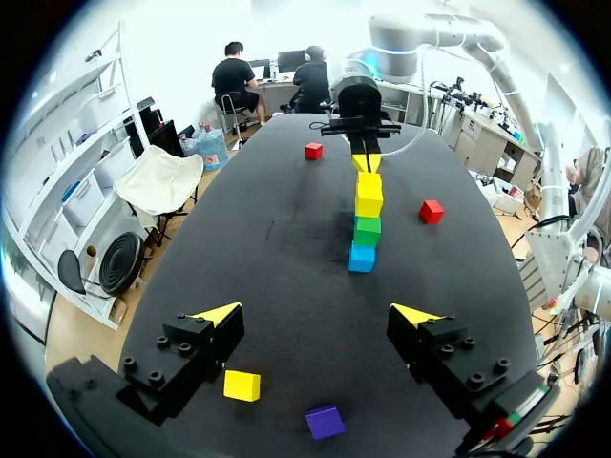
The blue cube at pixel column 361, row 255 needs to end up where the red cube at pixel column 431, row 212 is; how far left/right, up/down and forward/back should it go by the camera's axes?
Answer:
Right: 14.1cm; up: 6.4cm; forward: 5.3cm
Please state how far the blue cube at pixel column 361, row 255 has to travel left/right, up/down and forward/back, in directions relative to the camera, to get to the yellow cube at pixel column 369, row 199.
Answer:
Right: 0.7cm; up: 6.7cm; back: 1.7cm
Quick one: the yellow cube at pixel column 369, row 199 wider than 2cm?
Answer:
Yep
is the blue cube at pixel column 361, row 255 too wide for a gripper opening of 2cm?
Answer:
Yep
